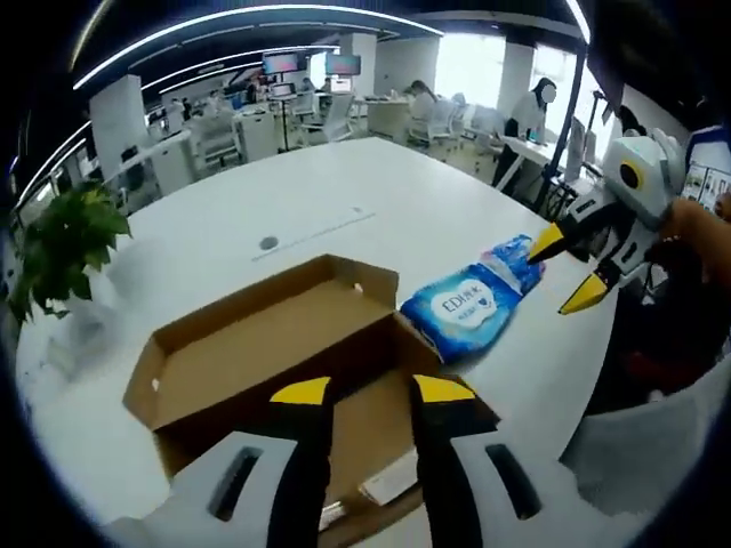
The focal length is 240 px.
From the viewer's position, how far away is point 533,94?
4.800ft

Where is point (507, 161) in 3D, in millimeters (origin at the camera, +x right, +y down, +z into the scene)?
(1497, -1234, 2199)

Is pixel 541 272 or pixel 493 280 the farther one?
pixel 541 272

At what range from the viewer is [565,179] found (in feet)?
1.92

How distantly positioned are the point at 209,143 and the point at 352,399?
120.82 inches

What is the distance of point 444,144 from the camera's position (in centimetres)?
319.6

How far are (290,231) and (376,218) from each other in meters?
0.19

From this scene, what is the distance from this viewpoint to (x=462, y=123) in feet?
10.25

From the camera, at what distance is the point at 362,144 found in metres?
0.96

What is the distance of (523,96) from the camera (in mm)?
1561

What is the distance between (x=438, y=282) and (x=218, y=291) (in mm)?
362

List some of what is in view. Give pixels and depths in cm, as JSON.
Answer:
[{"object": "open shoe box", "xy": [256, 354], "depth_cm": 21.6}]

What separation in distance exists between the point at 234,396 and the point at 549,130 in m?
4.75

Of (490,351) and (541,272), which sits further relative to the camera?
(541,272)

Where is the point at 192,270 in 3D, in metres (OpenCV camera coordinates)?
(-0.364, -0.003, 0.382)

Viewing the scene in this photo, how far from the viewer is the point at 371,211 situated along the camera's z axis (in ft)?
1.77

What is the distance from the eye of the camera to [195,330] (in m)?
0.26

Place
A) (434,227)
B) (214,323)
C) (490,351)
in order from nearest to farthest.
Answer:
(214,323) → (490,351) → (434,227)
